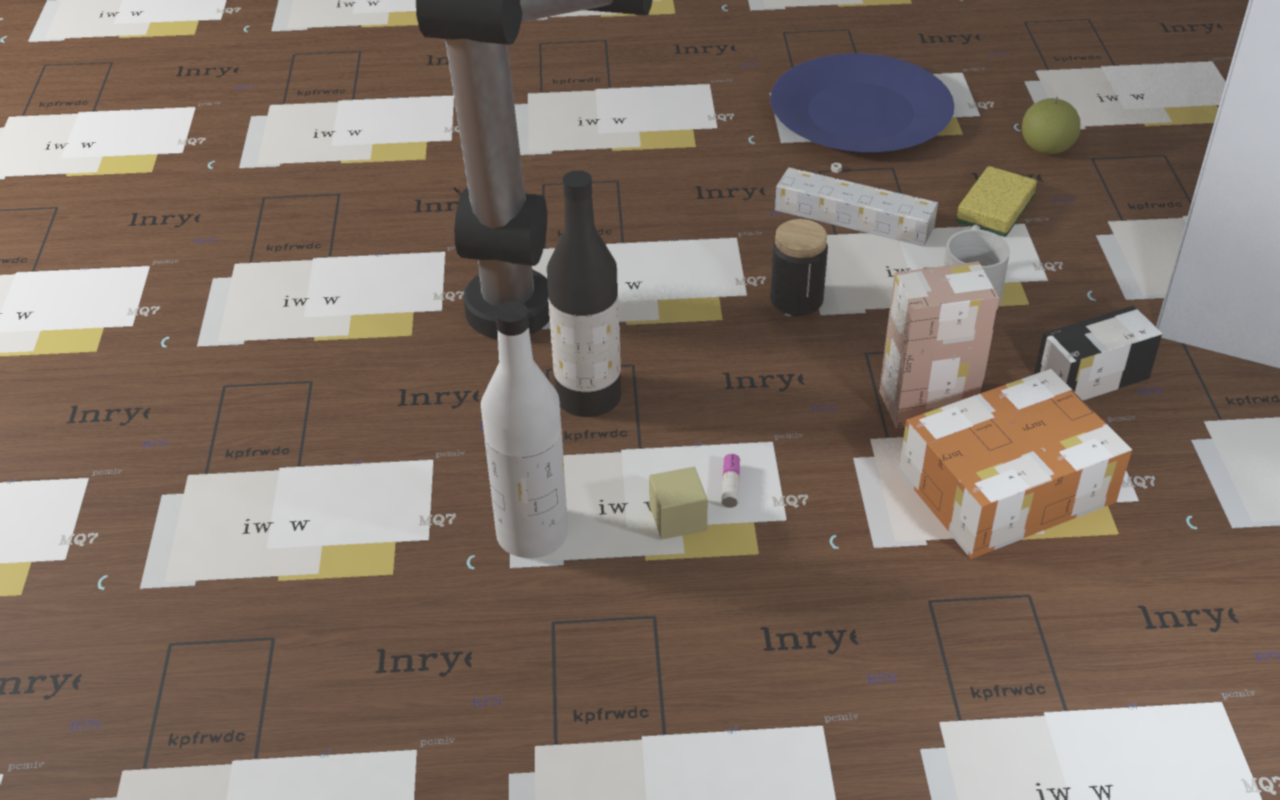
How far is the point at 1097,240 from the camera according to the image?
1946 mm

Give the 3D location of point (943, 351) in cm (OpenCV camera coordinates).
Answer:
(32.7, -5.2, 162.9)

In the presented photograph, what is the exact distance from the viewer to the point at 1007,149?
210.1 cm

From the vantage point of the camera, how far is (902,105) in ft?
7.153

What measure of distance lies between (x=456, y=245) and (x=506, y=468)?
0.372m

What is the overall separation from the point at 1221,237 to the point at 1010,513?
43.3 centimetres

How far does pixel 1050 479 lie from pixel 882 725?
0.315 meters

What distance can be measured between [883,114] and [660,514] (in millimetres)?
868

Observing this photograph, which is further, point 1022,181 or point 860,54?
point 860,54

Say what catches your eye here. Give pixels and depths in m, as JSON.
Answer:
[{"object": "battery", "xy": [730, 480], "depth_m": 1.618}, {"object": "plate", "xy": [862, 102], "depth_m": 2.188}]

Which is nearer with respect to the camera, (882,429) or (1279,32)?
(1279,32)

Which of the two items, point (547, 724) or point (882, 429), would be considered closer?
point (547, 724)

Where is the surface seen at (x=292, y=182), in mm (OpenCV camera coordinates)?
(-476, -298, 2069)

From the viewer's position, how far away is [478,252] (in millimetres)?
1750

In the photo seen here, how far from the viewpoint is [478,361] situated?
1.793 meters

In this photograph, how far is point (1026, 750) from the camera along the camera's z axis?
1.387 metres

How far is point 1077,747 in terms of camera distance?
1389mm

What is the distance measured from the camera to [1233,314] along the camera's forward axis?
5.720 feet
